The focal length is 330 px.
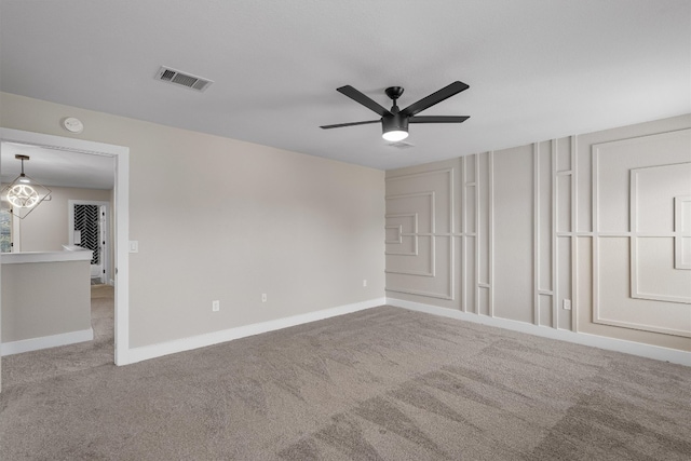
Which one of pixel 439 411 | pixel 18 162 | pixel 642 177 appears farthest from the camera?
pixel 18 162

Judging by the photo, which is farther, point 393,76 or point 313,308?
point 313,308

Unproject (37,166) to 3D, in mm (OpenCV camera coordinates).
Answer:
(-5251, -1085, 5559)

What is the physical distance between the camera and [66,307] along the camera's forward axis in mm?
3854

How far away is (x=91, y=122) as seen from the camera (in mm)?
3105

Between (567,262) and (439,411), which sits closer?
(439,411)

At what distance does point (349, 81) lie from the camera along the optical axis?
251cm

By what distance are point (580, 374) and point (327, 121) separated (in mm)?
3421

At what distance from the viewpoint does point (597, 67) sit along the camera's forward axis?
232 cm

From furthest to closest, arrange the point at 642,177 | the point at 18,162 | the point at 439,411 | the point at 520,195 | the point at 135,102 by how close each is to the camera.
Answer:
the point at 18,162 → the point at 520,195 → the point at 642,177 → the point at 135,102 → the point at 439,411

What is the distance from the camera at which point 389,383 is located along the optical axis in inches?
110

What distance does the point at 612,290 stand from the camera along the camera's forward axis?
12.0ft

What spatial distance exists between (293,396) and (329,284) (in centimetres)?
262

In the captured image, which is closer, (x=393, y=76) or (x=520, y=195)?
(x=393, y=76)

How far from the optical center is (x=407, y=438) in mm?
2037

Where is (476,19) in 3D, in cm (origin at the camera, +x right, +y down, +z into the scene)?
(73, -117, 181)

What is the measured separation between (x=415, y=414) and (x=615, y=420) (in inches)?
54.1

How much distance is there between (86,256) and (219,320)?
188 cm

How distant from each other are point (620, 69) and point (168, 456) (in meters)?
3.91

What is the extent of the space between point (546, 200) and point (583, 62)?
222cm

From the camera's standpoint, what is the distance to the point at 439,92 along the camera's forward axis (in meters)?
2.13

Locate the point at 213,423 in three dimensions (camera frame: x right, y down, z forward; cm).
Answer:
(-89, 131, 221)

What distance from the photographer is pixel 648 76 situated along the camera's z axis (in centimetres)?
245
